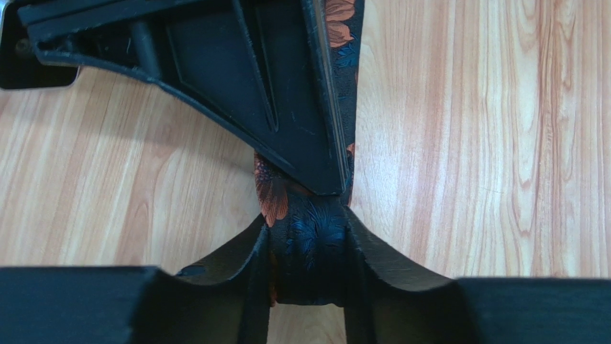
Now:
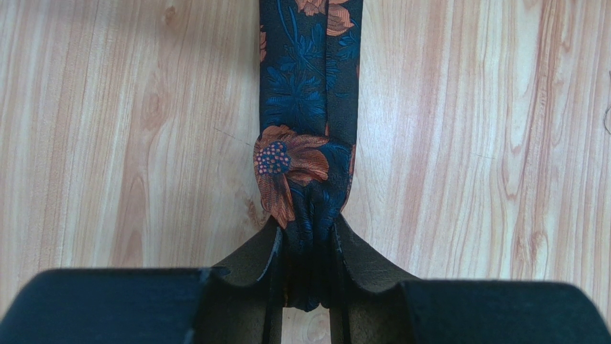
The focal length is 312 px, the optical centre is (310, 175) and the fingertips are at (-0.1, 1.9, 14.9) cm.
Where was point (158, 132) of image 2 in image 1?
[167, 160]
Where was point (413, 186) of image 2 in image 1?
[420, 219]
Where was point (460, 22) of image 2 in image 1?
[460, 62]
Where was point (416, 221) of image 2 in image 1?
[425, 256]
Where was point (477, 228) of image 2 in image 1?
[490, 266]
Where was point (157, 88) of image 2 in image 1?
[170, 119]
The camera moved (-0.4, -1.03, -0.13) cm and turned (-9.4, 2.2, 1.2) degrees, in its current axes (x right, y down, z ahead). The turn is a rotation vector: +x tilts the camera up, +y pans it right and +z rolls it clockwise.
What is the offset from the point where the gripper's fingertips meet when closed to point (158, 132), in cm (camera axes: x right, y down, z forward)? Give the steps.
Same point in image 1: (167, 160)
Lens distortion: small
Corrected for the turn = (167, 160) rotated by (9.4, -2.2, -1.2) degrees = (148, 110)
Shift in y = 110 - 132 = -22 px
Pixels from centre = 110 - 175 = -65 px
Depth = (focal length * move down - pixels from centre * move ahead) / shift = (312 * (-1.03) - (-65) * (-0.13)) / (-22) = (-321.36 - 8.45) / (-22) = -329.81 / (-22) = 15.0 cm
Right of the camera = (x - centre x) * depth / focal length = (158 - 310) * 15.0 / 312 = -7.3 cm
Down from the camera = (y - centre y) * depth / focal length = (132 - 175) * 15.0 / 312 = -2.1 cm
Offset = (right, down, depth) - fingertips = (-7.3, -2.1, 15.0) - (-0.1, 1.9, 14.9) = (-7.2, -4.0, 0.1) cm
Is that point where the fingertips would close? no
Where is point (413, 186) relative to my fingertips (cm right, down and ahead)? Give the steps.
Same point in image 1: (420, 219)
Lens distortion: small
Corrected for the turn = (420, 219) rotated by (9.4, -2.2, -1.2) degrees = (406, 165)
Shift in y = 165 - 186 = -21 px
Pixels from centre = 165 - 175 = -10 px
Depth = (focal length * move down - pixels from centre * move ahead) / shift = (312 * (-1.03) - (-10) * (-0.13)) / (-21) = (-321.36 - 1.3) / (-21) = -322.66 / (-21) = 15.4 cm
Right of the camera = (x - centre x) * depth / focal length = (413 - 310) * 15.4 / 312 = 5.1 cm
Down from the camera = (y - centre y) * depth / focal length = (186 - 175) * 15.4 / 312 = 0.5 cm
Offset = (right, down, depth) - fingertips = (5.1, 0.5, 15.4) - (-0.1, 1.9, 14.9) = (5.2, -1.4, 0.5) cm
Is that point where the fingertips would close? no
